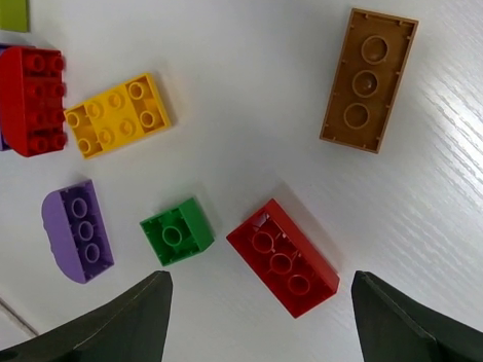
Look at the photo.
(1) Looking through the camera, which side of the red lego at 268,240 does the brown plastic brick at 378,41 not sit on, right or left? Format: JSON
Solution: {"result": "left"}
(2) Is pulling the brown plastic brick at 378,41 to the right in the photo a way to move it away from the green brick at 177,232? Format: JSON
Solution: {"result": "yes"}
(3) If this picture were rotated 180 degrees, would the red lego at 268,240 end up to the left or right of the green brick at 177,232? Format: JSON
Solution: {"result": "left"}
